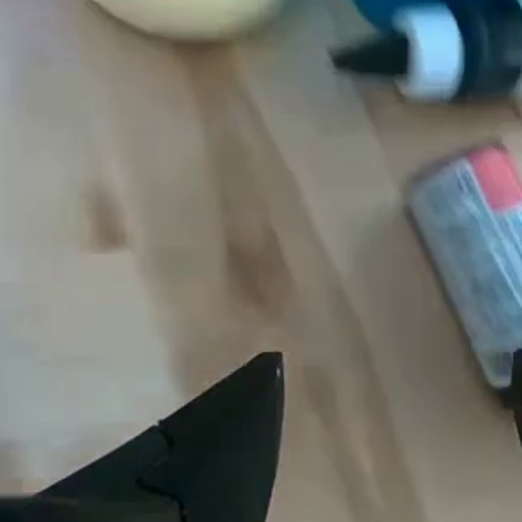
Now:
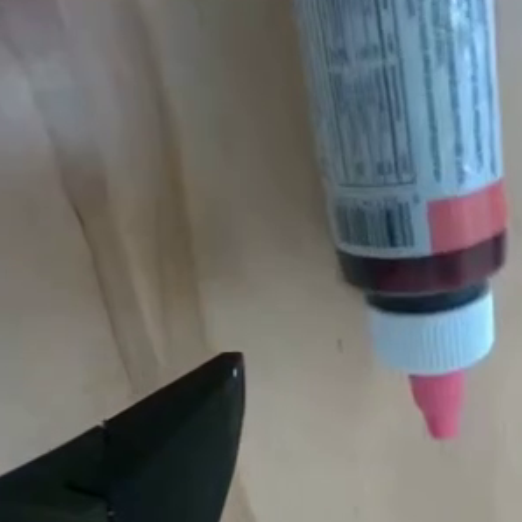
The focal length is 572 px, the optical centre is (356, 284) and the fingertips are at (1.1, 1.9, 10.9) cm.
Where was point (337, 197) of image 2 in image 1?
[487, 348]
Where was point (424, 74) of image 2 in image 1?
out of view
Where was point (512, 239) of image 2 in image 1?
out of view
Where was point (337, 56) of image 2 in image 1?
[472, 266]
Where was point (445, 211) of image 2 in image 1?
out of view
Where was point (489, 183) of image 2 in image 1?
out of view
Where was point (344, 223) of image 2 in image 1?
[496, 365]
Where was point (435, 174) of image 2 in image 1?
out of view
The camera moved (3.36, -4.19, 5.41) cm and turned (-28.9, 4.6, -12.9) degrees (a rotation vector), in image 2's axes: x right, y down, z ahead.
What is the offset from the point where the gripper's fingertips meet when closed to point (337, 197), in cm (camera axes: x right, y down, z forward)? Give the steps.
Match in image 1: (487, 348)
Lens distortion: small
Without the rotation = (487, 348) rotated by (28.9, -4.6, 12.9) degrees = (461, 76)
Parallax in x = 461 − 337 = 124 px
Pixels from centre = 461 − 356 = 105 px
Depth = (focal length × move right − pixels from centre × move ahead) / parallax = (572 × 3.36 − 105 × 5.41) / 124 = (1921.92 − 568.05) / 124 = 1353.87 / 124 = 10.9 cm
Right of the camera = (x − centre x) × depth / focal length = (337 − 356) × 10.9 / 572 = -0.4 cm
Down from the camera = (y − centre y) × depth / focal length = (197 − 284) × 10.9 / 572 = -1.7 cm
From the fingertips = (right, down, depth) − fingertips = (-0.4, -1.7, 10.9) − (1.1, 1.9, 10.9) = (-1.5, -3.6, 0.0) cm
If I closed now, would that point be between the fingertips? no
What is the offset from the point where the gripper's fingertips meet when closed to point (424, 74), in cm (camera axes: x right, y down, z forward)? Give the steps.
Match in image 1: out of view, so can't triangulate
Estimated depth ≈ 9.3 cm
Right of the camera = (x − centre x) × depth / focal length = (424 − 356) × 9.3 / 572 = 1.1 cm
Down from the camera = (y − centre y) × depth / focal length = (74 − 284) × 9.3 / 572 = -3.4 cm
From the fingertips = (right, down, depth) − fingertips = (1.1, -3.4, 9.3) − (1.1, 1.9, 10.9) = (0.0, -5.3, -1.6) cm
If I closed now, would that point be between the fingertips? no
